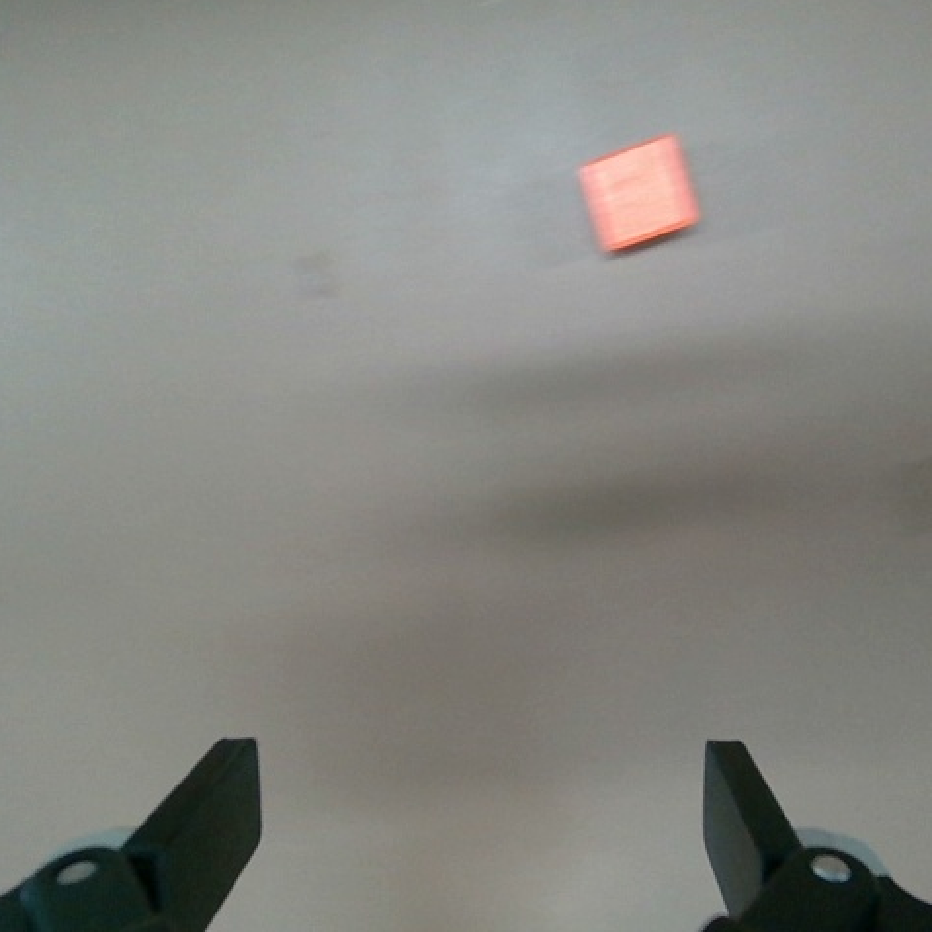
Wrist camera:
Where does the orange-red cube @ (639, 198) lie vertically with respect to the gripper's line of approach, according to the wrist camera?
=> Around 0.190 m up, I think.
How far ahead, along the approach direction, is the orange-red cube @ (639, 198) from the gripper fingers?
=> Close to 0.272 m.
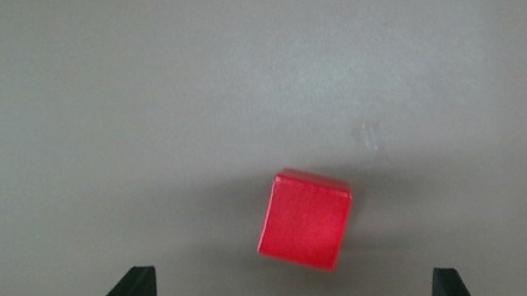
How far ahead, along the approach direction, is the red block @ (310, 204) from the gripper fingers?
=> Close to 0.118 m.
